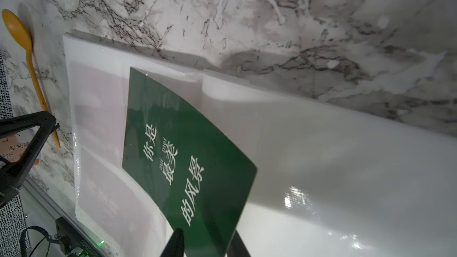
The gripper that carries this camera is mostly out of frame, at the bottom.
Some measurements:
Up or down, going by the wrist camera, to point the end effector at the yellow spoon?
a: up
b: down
a
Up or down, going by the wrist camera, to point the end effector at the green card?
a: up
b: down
a
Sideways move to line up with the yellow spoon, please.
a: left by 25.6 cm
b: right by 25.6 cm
a
